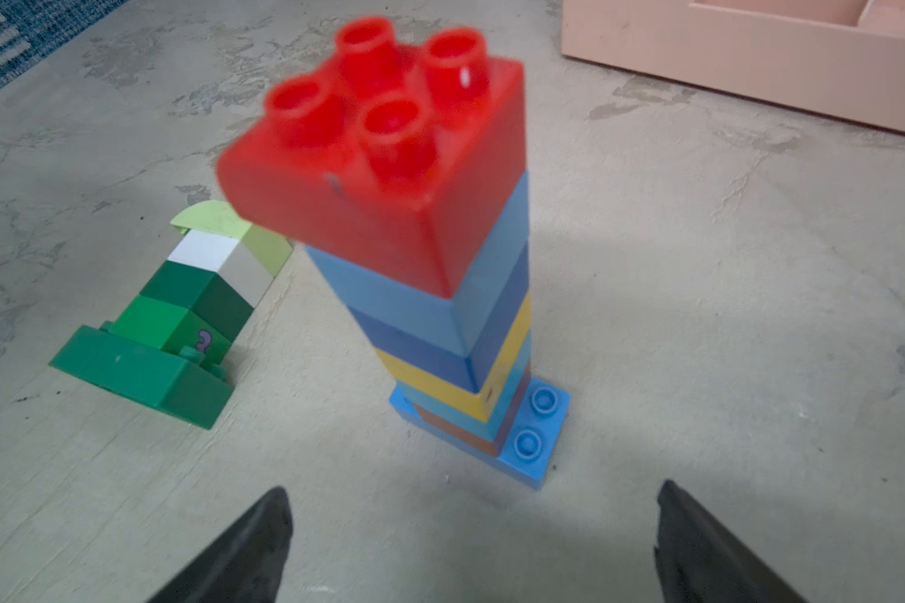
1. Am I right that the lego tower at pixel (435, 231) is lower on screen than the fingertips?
no
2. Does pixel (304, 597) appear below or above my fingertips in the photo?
below
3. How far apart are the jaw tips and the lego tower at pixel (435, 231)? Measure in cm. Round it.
~7 cm
